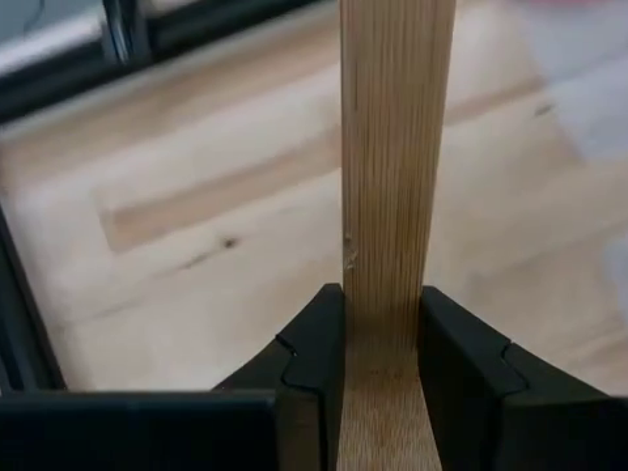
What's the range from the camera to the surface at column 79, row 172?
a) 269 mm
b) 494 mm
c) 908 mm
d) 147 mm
a
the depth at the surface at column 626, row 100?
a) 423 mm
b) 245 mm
b
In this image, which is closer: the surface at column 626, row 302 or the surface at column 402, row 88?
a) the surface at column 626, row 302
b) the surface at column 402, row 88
b
